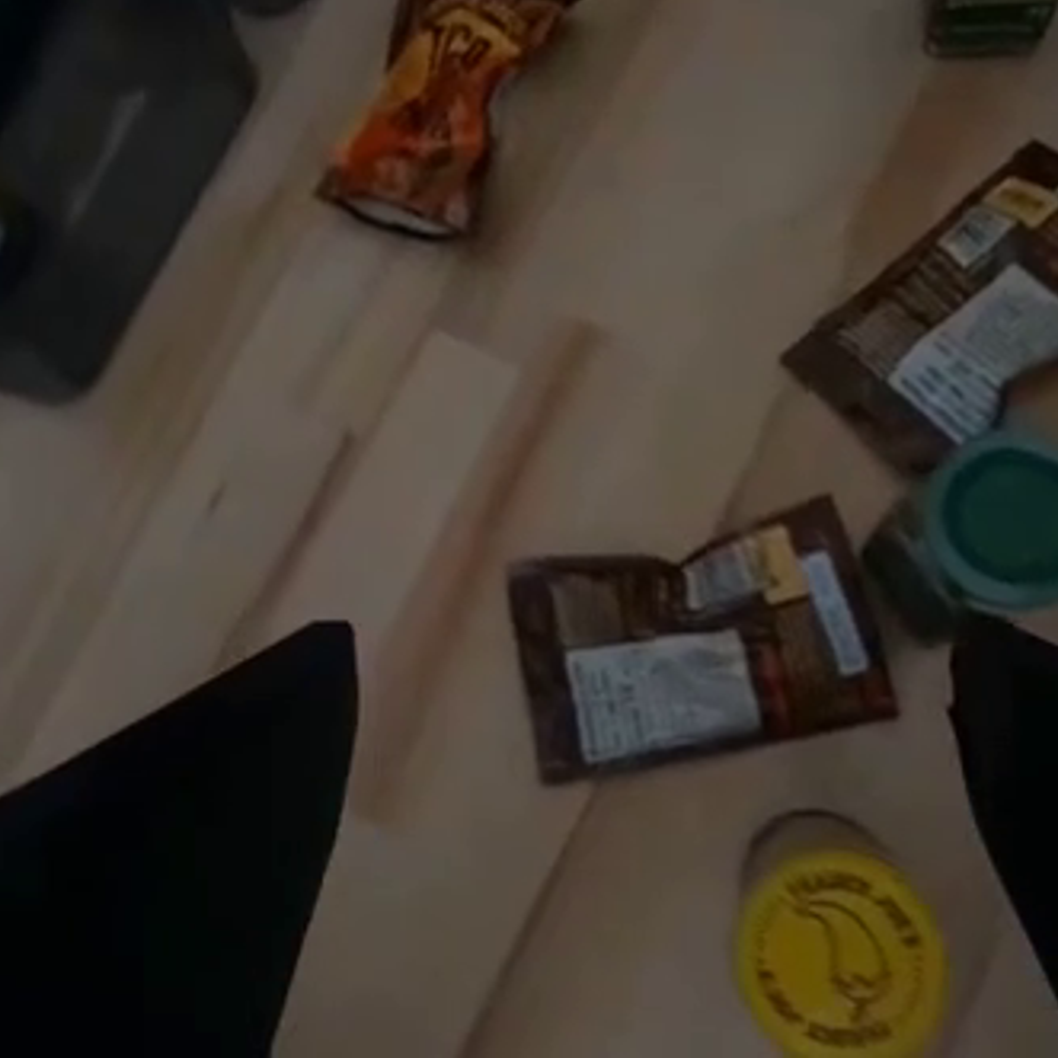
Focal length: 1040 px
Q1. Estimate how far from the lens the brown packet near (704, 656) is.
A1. 348mm.

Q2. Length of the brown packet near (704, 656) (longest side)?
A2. 118mm.

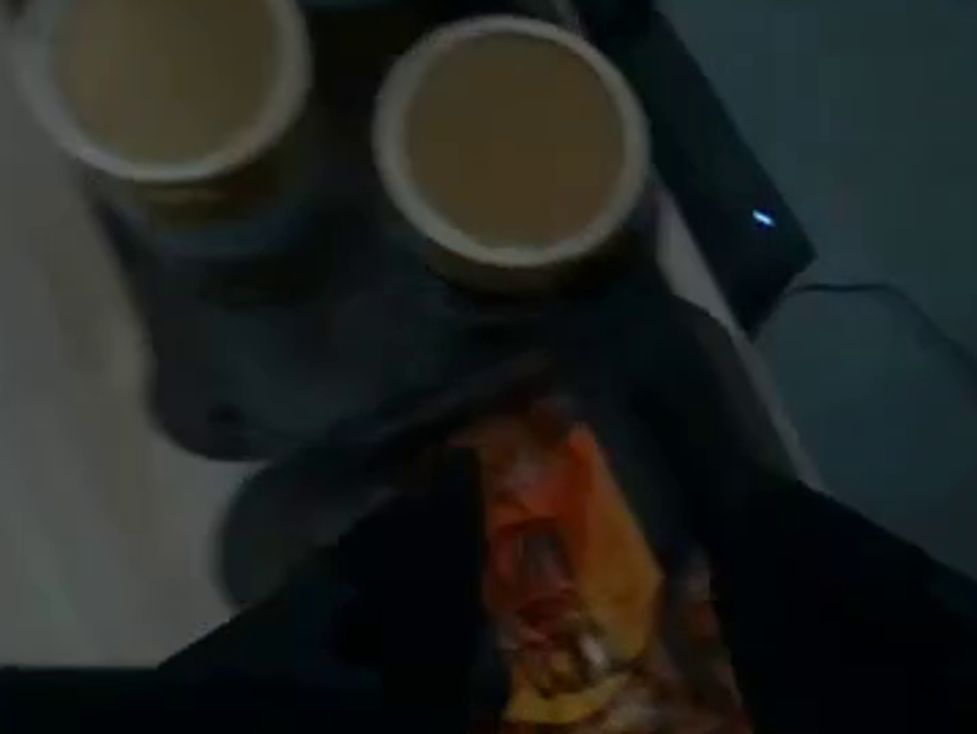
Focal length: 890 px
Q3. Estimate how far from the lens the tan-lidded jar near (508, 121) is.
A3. 197mm.

